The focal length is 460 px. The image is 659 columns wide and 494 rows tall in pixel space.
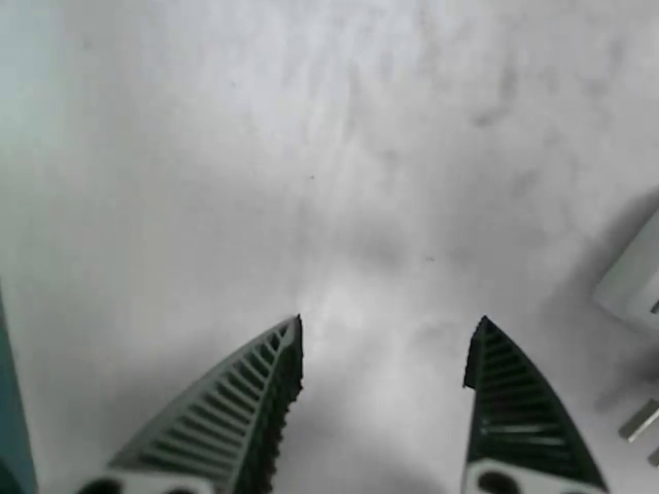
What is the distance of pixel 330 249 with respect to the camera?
0.161 metres

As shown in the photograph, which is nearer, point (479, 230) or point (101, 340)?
point (479, 230)

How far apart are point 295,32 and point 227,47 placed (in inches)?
0.95

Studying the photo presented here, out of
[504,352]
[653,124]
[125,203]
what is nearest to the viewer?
[504,352]

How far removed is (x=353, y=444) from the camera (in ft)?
0.545

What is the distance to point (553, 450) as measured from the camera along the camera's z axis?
82 mm

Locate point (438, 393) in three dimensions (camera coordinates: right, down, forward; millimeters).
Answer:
(37, 50, 160)

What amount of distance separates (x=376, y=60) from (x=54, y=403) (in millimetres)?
176

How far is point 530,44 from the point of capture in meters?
0.146

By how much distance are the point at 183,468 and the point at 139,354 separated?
10.7cm

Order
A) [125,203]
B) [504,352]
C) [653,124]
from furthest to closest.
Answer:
[125,203]
[653,124]
[504,352]

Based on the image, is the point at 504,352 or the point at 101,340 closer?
the point at 504,352

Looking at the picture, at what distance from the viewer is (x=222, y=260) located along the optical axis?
0.549 feet

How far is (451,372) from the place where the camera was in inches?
6.26

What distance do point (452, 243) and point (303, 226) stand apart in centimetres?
5.1

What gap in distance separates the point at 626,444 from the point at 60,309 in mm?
206

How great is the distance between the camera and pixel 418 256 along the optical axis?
15.7 centimetres

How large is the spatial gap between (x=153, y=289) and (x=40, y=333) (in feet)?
0.167

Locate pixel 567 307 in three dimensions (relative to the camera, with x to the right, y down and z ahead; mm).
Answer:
(77, 19, 152)

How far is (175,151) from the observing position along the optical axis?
16.6 cm

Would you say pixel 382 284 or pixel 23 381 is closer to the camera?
pixel 382 284

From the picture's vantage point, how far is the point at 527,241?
152mm

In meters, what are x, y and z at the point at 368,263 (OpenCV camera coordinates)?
(0.013, 0.006, 0.160)
